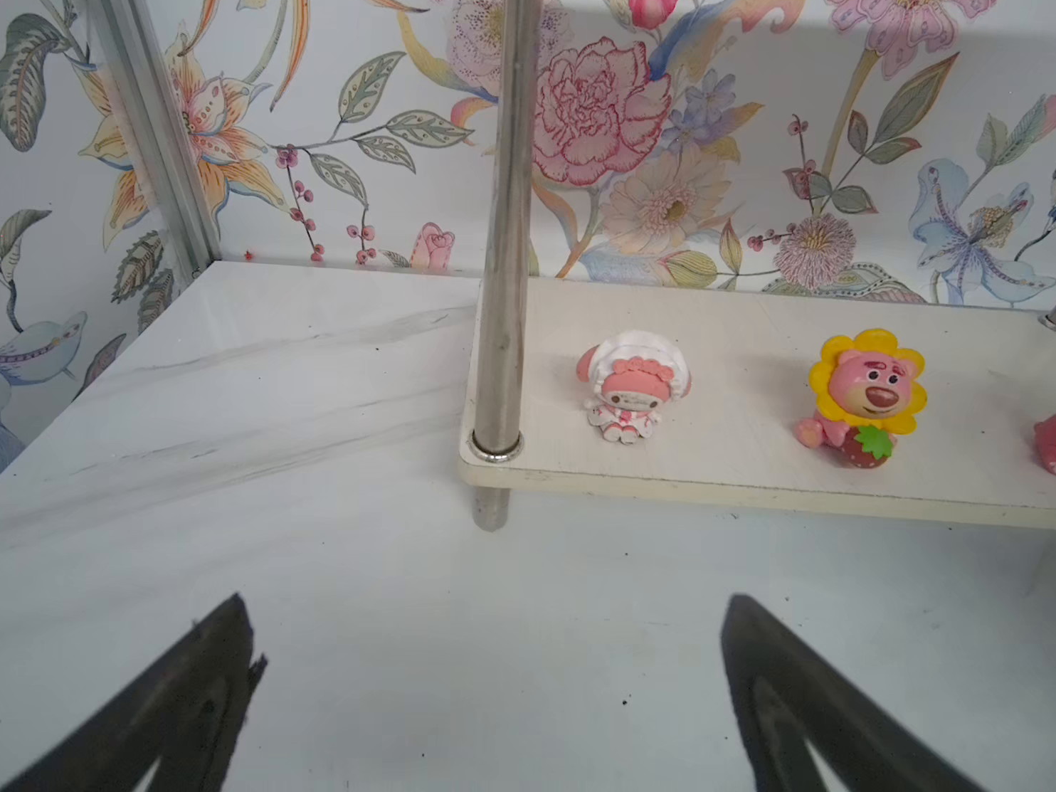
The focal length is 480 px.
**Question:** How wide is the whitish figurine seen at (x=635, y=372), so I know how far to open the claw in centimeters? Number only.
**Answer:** 6.2

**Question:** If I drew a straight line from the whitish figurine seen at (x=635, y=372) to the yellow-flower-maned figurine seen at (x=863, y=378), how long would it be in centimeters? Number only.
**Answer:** 12.1

